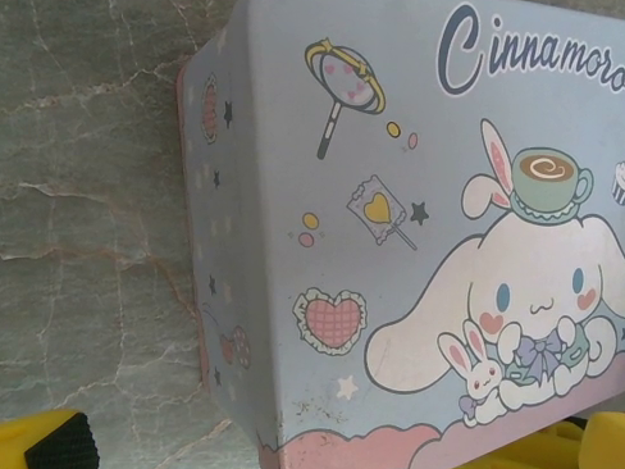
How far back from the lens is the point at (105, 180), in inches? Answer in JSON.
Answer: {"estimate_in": 6}
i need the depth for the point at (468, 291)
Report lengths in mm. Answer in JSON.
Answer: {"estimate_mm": 135}
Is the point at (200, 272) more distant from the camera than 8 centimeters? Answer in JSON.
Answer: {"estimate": true}
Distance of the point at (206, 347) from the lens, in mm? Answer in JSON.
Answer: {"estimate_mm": 171}
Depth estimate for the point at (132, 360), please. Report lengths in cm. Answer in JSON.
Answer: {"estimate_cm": 17}
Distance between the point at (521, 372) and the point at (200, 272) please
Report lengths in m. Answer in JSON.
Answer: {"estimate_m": 0.10}
